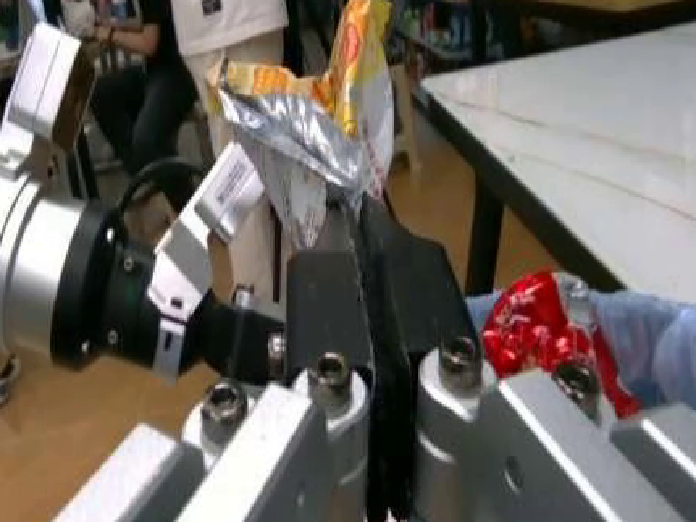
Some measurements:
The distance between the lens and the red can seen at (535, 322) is 0.219 metres.
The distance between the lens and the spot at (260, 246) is 1.373 metres.
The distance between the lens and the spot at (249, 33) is 1.217 metres.
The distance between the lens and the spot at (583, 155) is 0.537 metres.
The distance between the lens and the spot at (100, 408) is 1.658 metres.
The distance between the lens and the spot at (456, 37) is 3.045 metres.
